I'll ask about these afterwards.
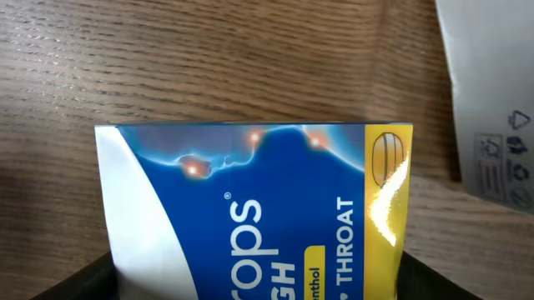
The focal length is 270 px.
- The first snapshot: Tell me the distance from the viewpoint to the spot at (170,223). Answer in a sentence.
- It's roughly 6.8 cm from the lens.
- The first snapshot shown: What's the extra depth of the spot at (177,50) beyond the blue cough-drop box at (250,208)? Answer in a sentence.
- I'd say 2.4 cm.
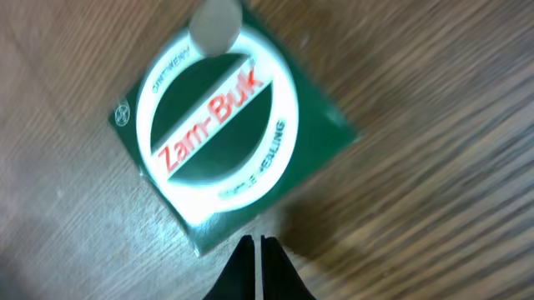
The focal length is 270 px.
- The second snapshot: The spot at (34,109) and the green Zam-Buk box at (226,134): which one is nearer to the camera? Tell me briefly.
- Looks like the green Zam-Buk box at (226,134).
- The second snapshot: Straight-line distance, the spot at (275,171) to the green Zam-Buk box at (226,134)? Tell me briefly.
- Looks like 1.8 cm.
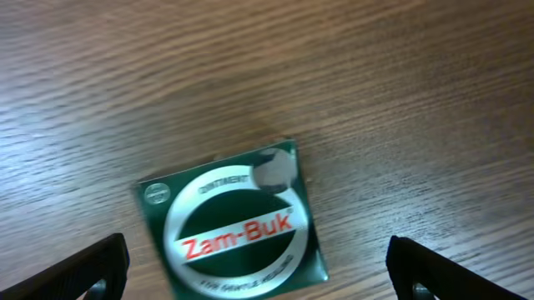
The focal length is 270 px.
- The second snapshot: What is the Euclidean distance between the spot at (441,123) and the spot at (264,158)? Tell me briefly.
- Approximately 5.6 cm.
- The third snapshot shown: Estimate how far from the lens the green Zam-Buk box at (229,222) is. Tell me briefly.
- About 10.8 cm from the camera.
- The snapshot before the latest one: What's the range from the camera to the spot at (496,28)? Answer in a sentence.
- The camera is 7.7 cm from the spot at (496,28).
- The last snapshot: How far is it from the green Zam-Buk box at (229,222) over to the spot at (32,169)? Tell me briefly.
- ~9.7 cm
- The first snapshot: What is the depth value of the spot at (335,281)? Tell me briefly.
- Looks like 7.1 cm.
